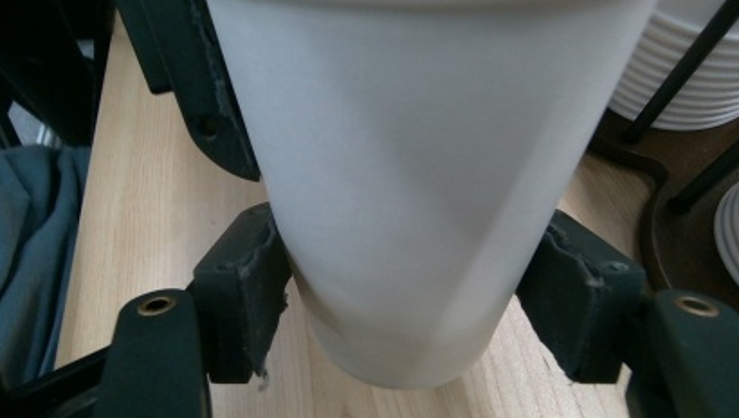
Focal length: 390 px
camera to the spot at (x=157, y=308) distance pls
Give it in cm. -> 6.5 cm
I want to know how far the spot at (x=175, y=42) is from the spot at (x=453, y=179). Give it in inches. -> 2.9 in
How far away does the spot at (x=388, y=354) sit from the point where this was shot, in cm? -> 8.6 cm
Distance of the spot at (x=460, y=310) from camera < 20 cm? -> Yes
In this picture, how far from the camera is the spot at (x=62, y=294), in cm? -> 20.5 cm
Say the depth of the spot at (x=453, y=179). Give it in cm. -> 5.2 cm
